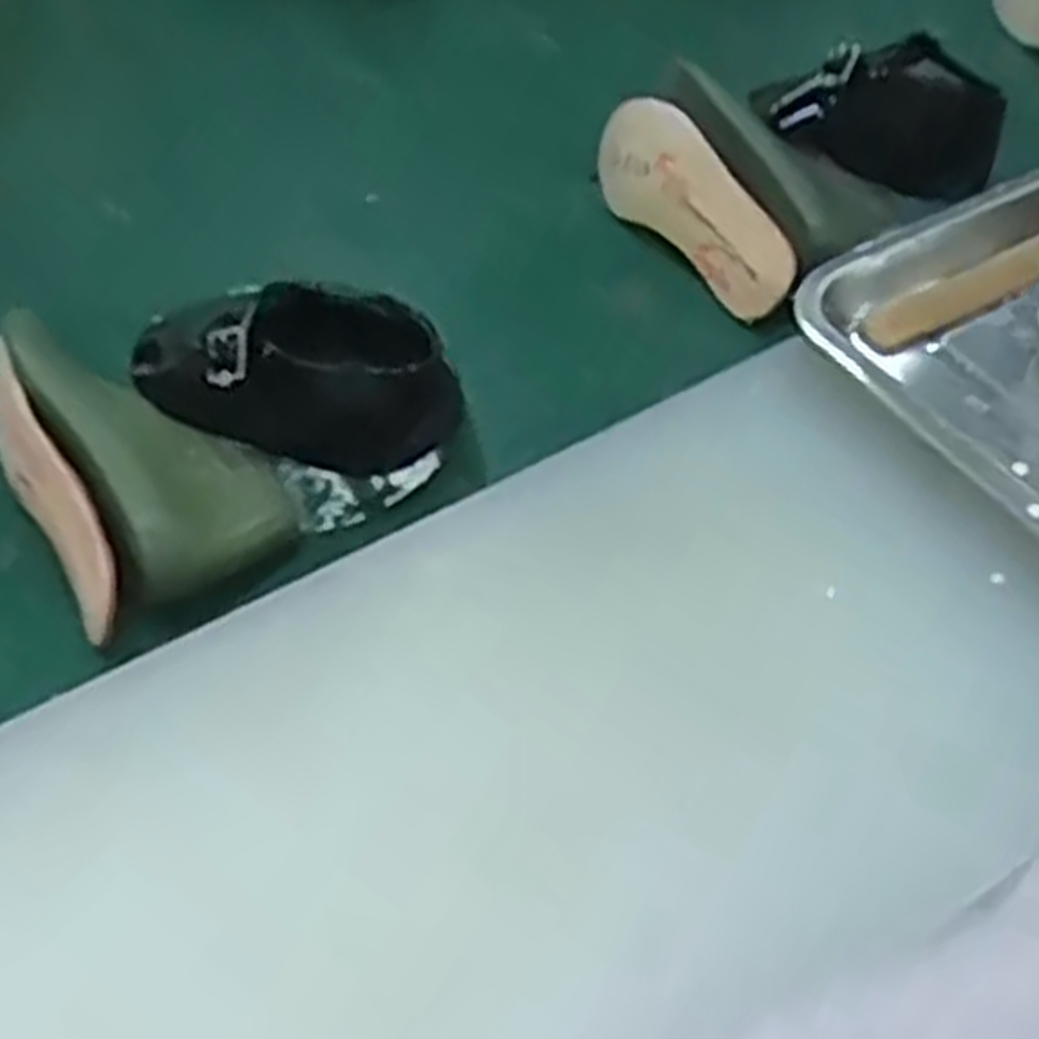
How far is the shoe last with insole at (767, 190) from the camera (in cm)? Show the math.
Edge pixels: (598, 150), (937, 207)
Actual size ≈ 18.8 cm
Size in pixels = √((937 - 598)² + (207 - 150)²) = 344 px
Focal length ≈ 1270 px
Depth = focal length × actual size / size in pixels = 1270 × 18.8 / 344 = 69.4 cm
